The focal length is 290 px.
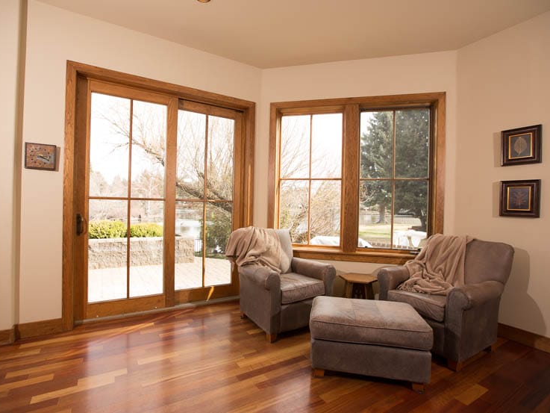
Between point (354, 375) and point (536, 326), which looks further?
point (536, 326)

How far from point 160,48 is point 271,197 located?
2080mm

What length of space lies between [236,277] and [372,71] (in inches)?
119

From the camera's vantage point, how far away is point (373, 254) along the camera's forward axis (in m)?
3.49

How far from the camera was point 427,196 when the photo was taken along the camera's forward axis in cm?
348

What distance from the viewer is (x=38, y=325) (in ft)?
8.65

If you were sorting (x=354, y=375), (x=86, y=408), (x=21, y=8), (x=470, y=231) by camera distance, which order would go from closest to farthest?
(x=86, y=408) → (x=354, y=375) → (x=21, y=8) → (x=470, y=231)

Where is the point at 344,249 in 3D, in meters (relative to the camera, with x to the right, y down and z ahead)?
(0.85, 0.53, 3.59)

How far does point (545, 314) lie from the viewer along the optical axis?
2.58 meters

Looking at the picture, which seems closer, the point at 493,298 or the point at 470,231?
the point at 493,298

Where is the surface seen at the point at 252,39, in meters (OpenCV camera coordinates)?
(-0.24, -1.79, 3.15)

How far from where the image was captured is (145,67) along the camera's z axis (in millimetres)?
3107

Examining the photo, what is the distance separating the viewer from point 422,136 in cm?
351

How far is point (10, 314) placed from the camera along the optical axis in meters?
2.50

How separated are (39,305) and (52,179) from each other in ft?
3.74

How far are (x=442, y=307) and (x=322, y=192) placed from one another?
189 cm

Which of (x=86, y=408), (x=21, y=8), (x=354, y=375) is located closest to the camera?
(x=86, y=408)

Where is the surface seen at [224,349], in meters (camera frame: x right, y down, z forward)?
(-0.42, 1.19, 2.44)

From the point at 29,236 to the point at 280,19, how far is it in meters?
3.02

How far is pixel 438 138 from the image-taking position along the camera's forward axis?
11.0 feet

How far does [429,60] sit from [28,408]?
457 cm

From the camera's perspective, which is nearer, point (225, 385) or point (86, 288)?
point (225, 385)

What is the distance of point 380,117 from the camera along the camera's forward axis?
3608mm
